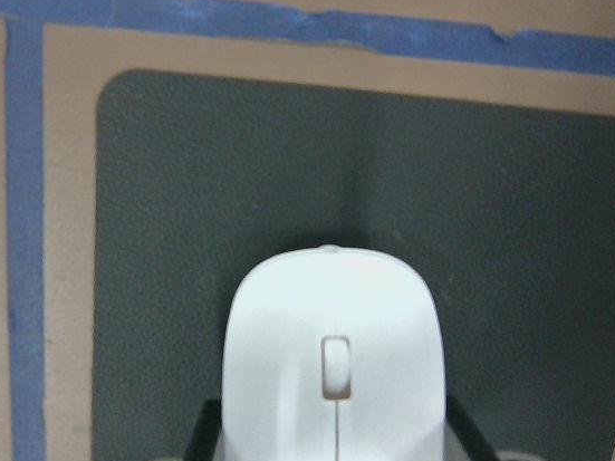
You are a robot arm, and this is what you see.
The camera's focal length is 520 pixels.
1. I want to know how far the spot at pixel <50, 333> is from the camera. A rough figure will do.
That's 147 millimetres.
2. Tell me how far into the scene the spot at pixel <181, 454> sits, measured from the camera. A rough figure will do.
157 millimetres, roughly.
3. What's the camera's distance to the spot at pixel <32, 306>? A rough figure will do.
The spot at pixel <32, 306> sits about 145 millimetres away.
4. The spot at pixel <32, 306> from the spot at pixel <436, 36>, distance? A rough figure will do.
Somewhere around 135 millimetres.
5. How far does the camera sit from the spot at pixel <436, 36>? A rough figure will do.
The spot at pixel <436, 36> sits about 140 millimetres away.
6. Quick one: depth of the spot at pixel <529, 234>? A rough figure will do.
About 153 millimetres from the camera.
